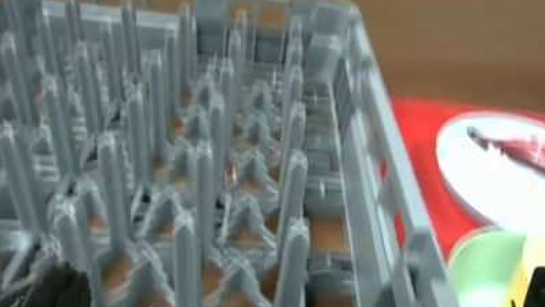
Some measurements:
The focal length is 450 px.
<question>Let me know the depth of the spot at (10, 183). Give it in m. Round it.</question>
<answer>About 0.26m</answer>
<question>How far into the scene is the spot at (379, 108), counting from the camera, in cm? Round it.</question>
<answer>About 29cm</answer>
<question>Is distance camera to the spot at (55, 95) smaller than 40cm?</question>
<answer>Yes</answer>
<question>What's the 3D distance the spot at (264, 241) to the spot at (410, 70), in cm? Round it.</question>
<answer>About 37cm</answer>
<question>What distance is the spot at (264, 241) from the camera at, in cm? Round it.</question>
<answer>About 31cm</answer>
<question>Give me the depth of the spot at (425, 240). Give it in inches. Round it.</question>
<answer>About 8in</answer>
